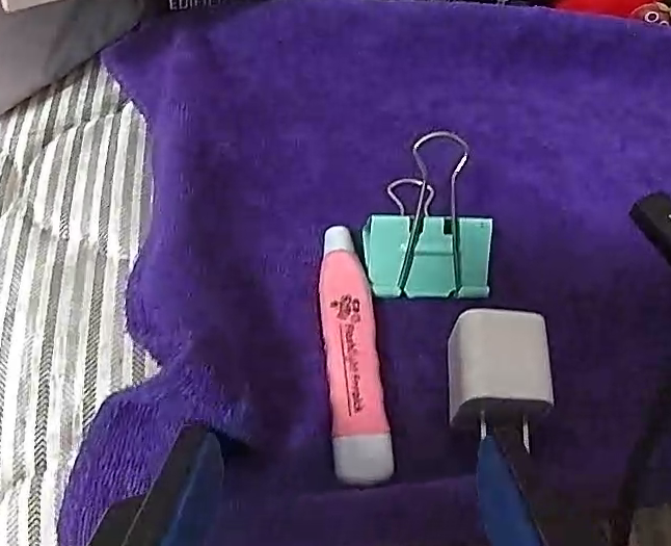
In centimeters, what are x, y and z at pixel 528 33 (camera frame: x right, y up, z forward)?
(8.8, 11.1, 27.1)

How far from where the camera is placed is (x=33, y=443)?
0.579ft

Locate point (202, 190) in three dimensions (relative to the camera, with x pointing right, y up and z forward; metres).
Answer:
(-0.042, 0.026, 0.198)

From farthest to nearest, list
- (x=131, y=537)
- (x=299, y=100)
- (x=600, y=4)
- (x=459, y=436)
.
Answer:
(x=600, y=4) → (x=299, y=100) → (x=459, y=436) → (x=131, y=537)

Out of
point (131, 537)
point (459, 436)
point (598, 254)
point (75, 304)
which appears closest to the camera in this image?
point (131, 537)

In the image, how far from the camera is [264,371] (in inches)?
7.06

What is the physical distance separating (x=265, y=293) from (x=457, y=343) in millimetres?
63

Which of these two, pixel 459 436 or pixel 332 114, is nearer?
pixel 459 436

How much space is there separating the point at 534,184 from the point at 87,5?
21.0 cm

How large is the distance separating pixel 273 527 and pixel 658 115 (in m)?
0.271

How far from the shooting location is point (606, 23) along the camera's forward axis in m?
0.275

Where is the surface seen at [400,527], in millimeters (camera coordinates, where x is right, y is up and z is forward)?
(15, -60, 141)

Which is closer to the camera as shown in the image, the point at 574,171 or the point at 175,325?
the point at 175,325

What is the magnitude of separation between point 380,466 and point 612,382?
89mm

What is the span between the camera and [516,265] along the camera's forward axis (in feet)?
0.732

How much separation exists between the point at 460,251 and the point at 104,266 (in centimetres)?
12.4

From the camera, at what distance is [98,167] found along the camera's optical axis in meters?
0.243

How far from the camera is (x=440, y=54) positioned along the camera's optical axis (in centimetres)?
26.9

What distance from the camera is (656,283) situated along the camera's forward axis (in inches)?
8.85

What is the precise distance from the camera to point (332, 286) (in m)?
0.198

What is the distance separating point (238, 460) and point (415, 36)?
0.195m

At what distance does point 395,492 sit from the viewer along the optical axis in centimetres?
14.2

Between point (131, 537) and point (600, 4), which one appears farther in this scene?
point (600, 4)
